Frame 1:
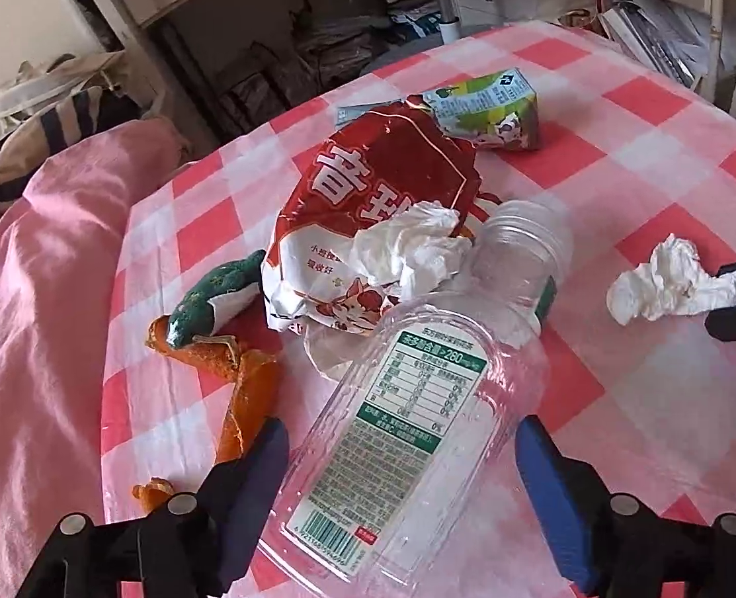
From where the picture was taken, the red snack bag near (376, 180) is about 195 mm away.
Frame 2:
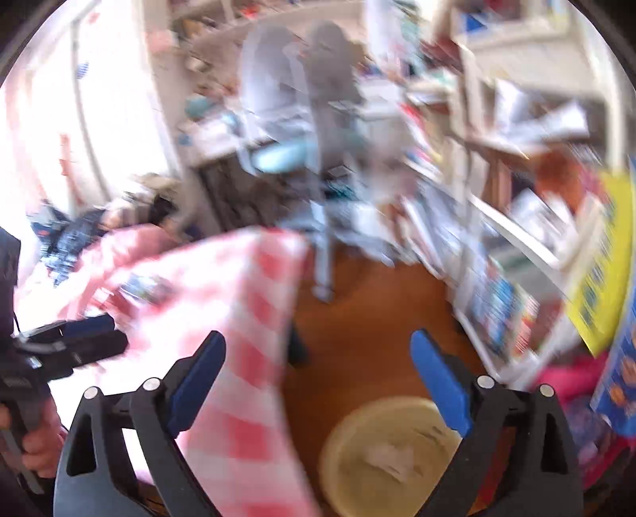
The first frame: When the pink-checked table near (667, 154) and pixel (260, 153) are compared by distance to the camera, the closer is the pink-checked table near (667, 154).
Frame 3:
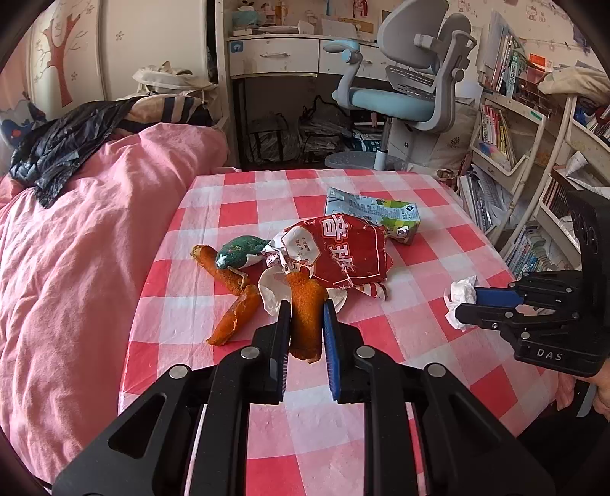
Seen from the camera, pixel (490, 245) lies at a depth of 300 mm.
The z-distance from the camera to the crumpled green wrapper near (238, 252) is 229 mm.
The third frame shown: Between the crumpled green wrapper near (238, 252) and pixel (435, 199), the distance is 364 mm.
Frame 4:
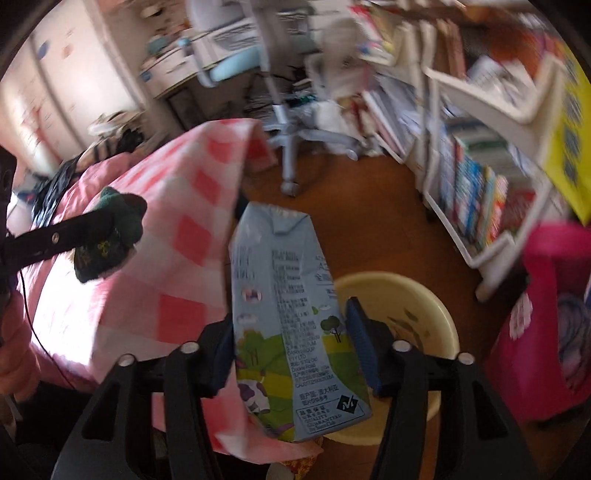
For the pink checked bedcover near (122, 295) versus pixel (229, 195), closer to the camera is the pink checked bedcover near (122, 295).
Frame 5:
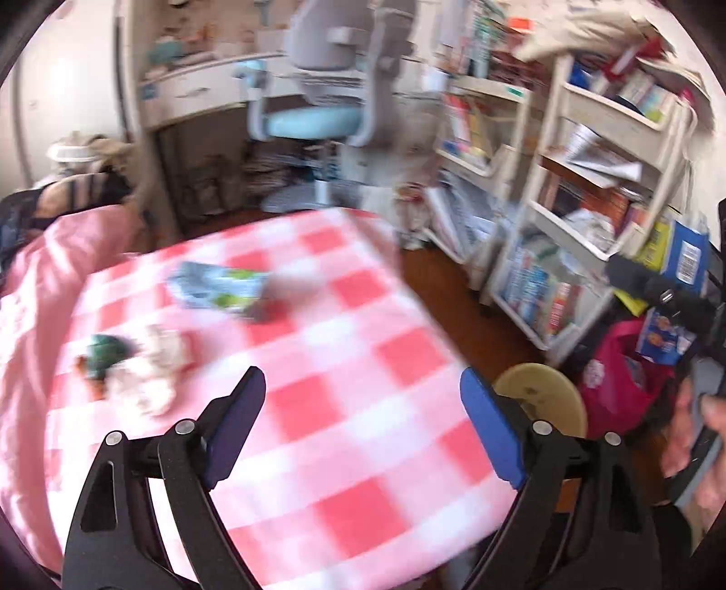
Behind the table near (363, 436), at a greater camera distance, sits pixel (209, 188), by 978 mm.
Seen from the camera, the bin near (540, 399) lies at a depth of 461 mm.
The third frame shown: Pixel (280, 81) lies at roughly 1289 mm from the camera.
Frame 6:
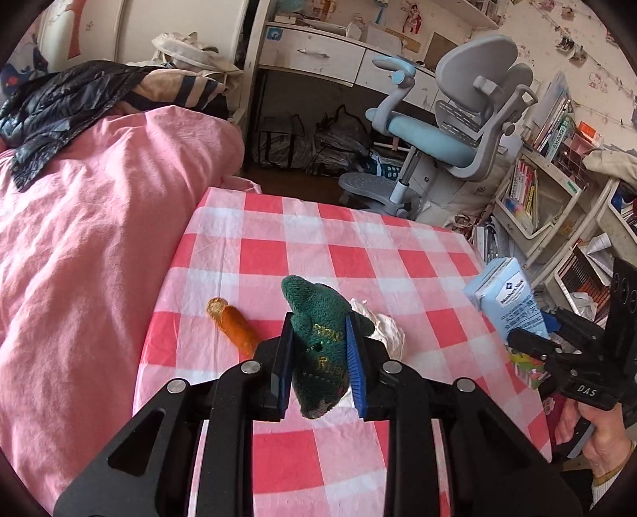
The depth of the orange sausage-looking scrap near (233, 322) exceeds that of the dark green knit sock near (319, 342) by 99 mm.
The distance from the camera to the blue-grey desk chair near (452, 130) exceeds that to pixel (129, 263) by 413 mm.
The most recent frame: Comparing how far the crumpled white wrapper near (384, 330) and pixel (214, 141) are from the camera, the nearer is the crumpled white wrapper near (384, 330).
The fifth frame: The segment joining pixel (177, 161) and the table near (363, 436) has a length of 1666 mm.
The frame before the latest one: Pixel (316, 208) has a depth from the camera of 985 mm.
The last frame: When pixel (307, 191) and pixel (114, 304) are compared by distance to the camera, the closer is pixel (114, 304).
